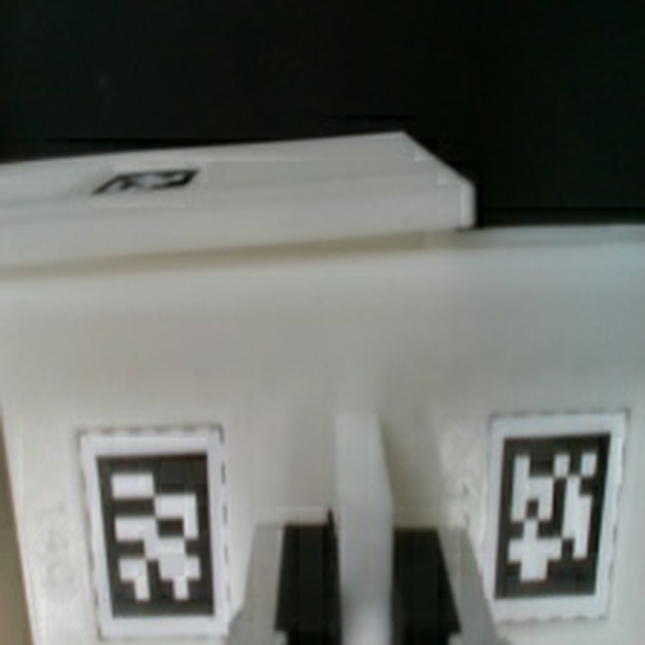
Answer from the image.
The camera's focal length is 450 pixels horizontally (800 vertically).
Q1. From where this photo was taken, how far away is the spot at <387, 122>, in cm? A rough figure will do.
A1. Maybe 13cm.

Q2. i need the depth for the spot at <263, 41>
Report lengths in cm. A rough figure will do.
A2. Roughly 12cm from the viewpoint.

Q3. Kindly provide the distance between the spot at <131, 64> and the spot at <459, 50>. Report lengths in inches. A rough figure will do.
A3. About 4in.

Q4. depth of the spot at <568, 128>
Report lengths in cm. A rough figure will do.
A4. That's 13cm.

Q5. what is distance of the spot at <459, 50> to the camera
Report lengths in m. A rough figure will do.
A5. Somewhere near 0.13m.

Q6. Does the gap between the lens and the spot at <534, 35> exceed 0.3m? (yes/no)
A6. no

